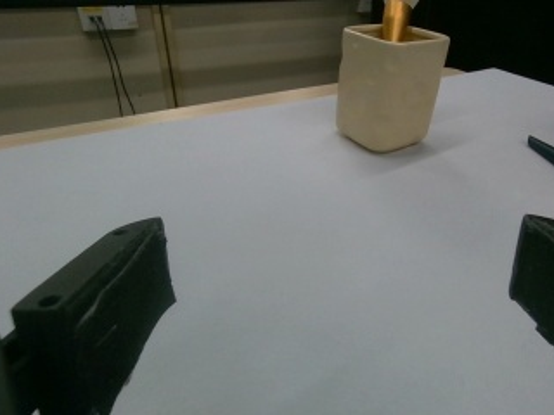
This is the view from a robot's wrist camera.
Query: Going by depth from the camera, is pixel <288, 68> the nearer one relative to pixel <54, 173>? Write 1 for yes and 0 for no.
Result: 0
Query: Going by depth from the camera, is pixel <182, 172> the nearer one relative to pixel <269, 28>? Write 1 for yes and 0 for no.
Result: 1
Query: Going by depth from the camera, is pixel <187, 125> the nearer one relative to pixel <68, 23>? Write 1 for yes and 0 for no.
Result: 1
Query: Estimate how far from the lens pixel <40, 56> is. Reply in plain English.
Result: The depth is 122 centimetres.
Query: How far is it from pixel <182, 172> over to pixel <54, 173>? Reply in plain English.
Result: I get 11 centimetres.
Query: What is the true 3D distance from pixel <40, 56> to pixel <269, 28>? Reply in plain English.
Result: Around 83 centimetres.
